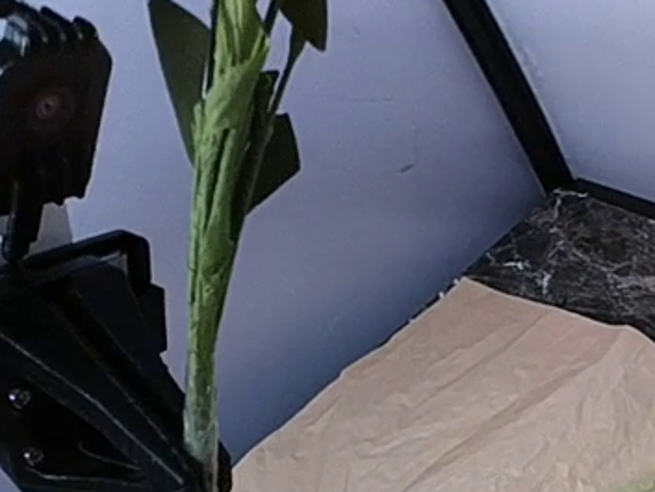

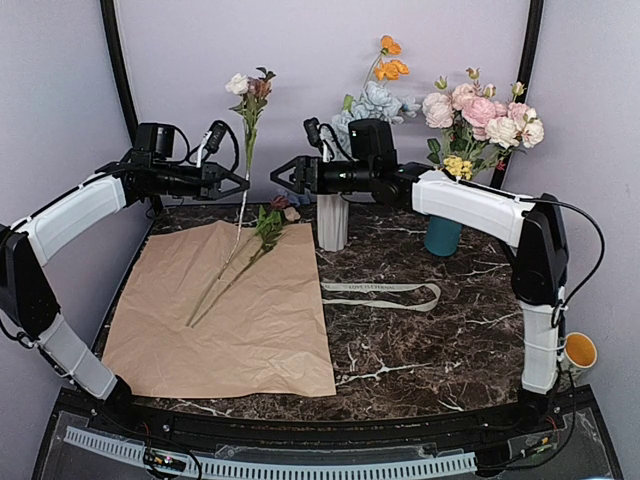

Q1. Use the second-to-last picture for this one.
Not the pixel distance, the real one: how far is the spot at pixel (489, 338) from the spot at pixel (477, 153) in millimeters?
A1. 239 millimetres

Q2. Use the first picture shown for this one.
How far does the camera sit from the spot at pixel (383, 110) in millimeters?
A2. 643 millimetres, roughly.

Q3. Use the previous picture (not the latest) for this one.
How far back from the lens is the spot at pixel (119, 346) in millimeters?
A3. The spot at pixel (119, 346) sits about 165 millimetres away.

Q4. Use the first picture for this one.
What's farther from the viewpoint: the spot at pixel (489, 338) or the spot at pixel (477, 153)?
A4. The spot at pixel (477, 153) is further away.

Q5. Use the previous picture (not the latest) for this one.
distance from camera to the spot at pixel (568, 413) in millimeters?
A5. The depth is 416 millimetres.

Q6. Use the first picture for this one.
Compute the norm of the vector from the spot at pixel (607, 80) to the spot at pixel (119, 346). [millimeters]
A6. Estimated: 524 millimetres.

